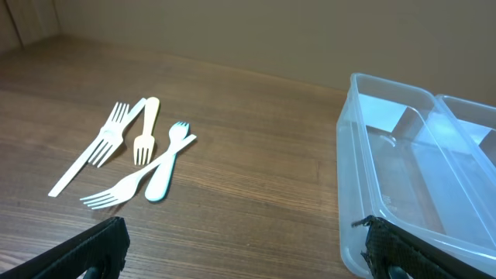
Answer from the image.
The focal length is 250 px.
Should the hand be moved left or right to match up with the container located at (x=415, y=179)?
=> Right.
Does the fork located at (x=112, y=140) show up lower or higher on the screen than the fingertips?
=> Higher.
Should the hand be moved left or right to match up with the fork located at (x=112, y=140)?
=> Left.
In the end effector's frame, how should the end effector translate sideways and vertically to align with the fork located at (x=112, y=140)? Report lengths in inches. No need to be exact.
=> 7 in left, 3 in down.
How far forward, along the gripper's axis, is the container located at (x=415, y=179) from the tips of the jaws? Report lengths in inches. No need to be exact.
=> Approximately 10 in.
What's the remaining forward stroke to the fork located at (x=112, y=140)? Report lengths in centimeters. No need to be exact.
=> Approximately 23 cm.
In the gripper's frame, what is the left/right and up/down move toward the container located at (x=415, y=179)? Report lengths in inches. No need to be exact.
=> 10 in right, 6 in down.
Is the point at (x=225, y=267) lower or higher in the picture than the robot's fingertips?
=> Lower.
